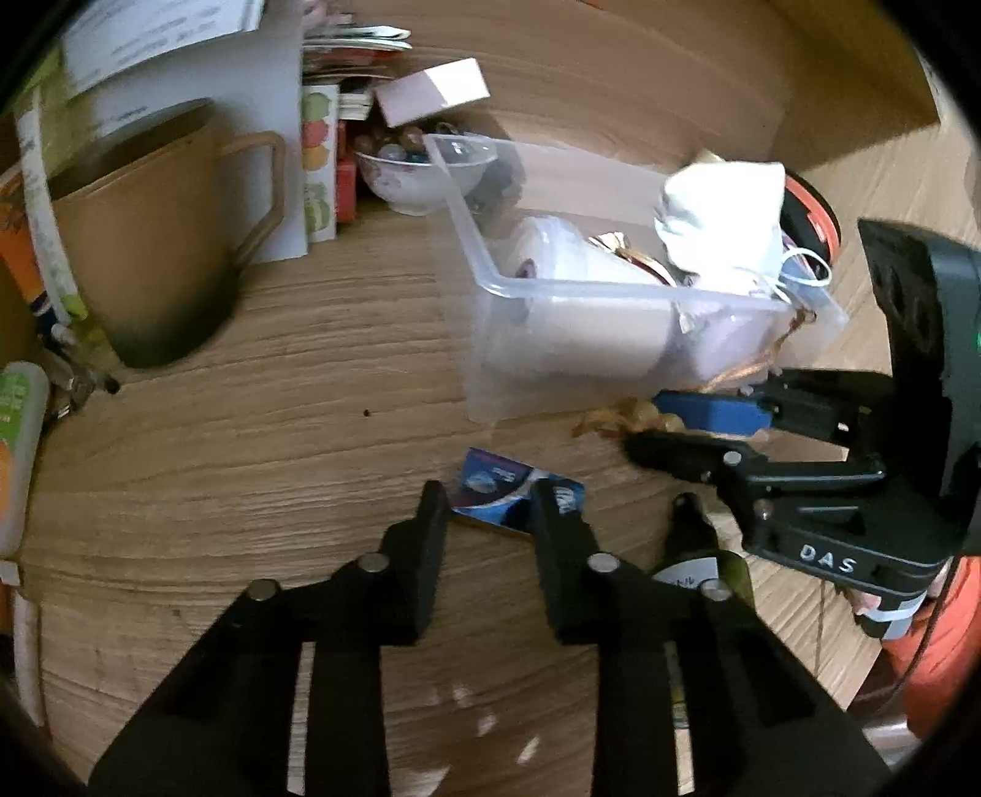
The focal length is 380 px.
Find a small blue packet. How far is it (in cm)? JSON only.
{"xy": [492, 491], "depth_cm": 12.4}
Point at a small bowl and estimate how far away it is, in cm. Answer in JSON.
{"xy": [410, 189], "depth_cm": 22.1}
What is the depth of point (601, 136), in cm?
30.5
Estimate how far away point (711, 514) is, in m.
0.149
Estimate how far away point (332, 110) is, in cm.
14.8
